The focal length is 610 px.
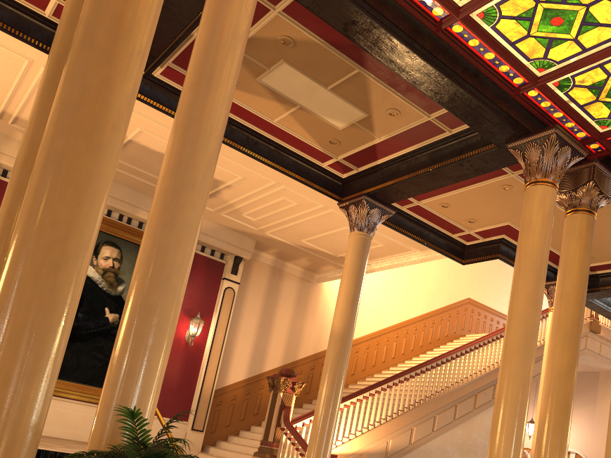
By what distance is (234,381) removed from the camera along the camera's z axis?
1329 centimetres

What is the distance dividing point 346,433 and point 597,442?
30.8 feet

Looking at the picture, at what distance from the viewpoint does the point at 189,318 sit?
41.8 feet

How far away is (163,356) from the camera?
155 inches

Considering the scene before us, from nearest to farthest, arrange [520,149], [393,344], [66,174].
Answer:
1. [66,174]
2. [520,149]
3. [393,344]

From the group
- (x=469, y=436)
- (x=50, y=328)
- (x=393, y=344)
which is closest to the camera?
(x=50, y=328)

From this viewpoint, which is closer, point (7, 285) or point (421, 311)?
point (7, 285)

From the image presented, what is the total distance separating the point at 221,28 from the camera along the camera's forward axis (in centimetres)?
466

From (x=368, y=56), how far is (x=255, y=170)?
12.6 ft

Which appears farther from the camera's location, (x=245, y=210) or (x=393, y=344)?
(x=393, y=344)

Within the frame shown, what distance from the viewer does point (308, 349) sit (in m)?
14.6

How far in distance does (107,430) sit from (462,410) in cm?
962

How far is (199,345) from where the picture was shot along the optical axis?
12.8 m

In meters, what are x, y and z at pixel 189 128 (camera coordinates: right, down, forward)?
(-0.78, -0.66, 4.39)

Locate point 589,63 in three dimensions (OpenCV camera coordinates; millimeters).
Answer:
(2726, -1582, 6140)

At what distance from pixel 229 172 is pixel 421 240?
11.3ft

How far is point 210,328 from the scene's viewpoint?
13.0 m

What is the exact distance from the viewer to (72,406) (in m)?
11.1

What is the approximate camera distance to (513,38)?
615 cm

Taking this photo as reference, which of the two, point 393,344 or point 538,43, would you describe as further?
point 393,344

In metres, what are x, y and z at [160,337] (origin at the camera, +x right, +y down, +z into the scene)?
(-0.92, 0.69, 3.93)

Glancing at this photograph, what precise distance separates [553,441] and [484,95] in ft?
12.5

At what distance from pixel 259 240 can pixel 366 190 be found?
4701 millimetres
